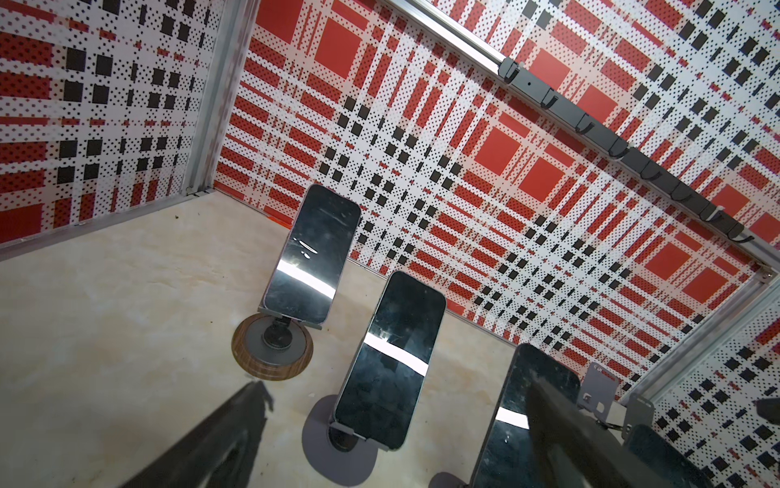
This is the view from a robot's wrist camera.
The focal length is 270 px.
Question: The grey round-based stand at (347, 468): still ahead of the fingertips after they advance 4.4 cm in the direction they face?
Answer: yes

Question: how much to nudge the hand left or right for the grey round-based stand at (347, 468)
Answer: left by 4.4 cm

Question: How far left/right must the TCP travel to sit in line with the phone at (383, 383)?
Answer: left by 0.9 cm

Question: Up or down in my own frame, to aim at the grey round-based stand at (347, 468)?
Answer: down

Question: Teleop check — nudging the hand 6 cm forward, would it still be short of the phone at (383, 383)?
Answer: yes

